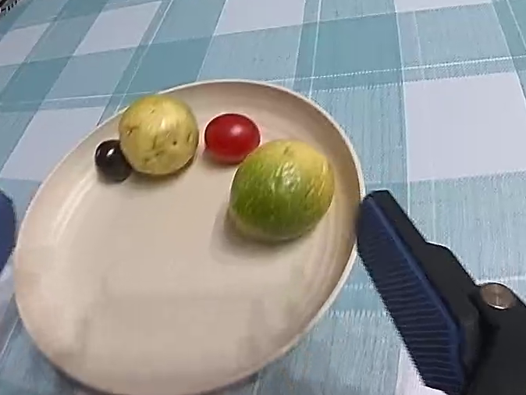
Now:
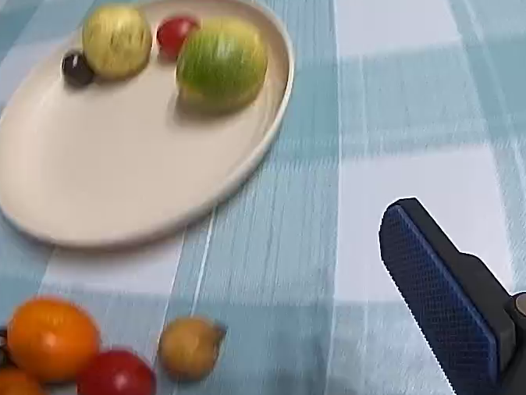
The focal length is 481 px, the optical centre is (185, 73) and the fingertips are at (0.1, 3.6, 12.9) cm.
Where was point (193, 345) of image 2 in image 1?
out of view
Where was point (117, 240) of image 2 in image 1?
out of view
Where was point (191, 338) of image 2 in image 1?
out of view
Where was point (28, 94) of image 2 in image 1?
[57, 184]
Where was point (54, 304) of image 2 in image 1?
out of view
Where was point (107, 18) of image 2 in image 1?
[149, 116]
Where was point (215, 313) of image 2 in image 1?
out of view
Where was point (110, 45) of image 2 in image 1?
[152, 148]
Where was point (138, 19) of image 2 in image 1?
[184, 118]
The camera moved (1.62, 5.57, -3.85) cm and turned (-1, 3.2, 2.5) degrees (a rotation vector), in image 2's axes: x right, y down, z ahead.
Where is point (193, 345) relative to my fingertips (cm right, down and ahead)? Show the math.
Same point in image 1: out of view, so can't triangulate
Depth by eye ≈ 16.2 cm
Right of the camera ≈ 0.3 cm
Down from the camera ≈ 10.4 cm
From the fingertips = (right, down, depth) - fingertips = (0.3, 10.4, 16.2) - (0.1, 3.6, 12.9) = (0.2, 6.8, 3.3) cm
Between the fingers? no
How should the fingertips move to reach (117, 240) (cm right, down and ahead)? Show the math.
Same point in image 1: out of view, so can't triangulate
Depth by eye ≈ 20.7 cm
Right of the camera ≈ -3.1 cm
Down from the camera ≈ 7.6 cm
From the fingertips = (right, down, depth) - fingertips = (-3.1, 7.6, 20.7) - (0.1, 3.6, 12.9) = (-3.2, 4.0, 7.8) cm
Between the fingers? no
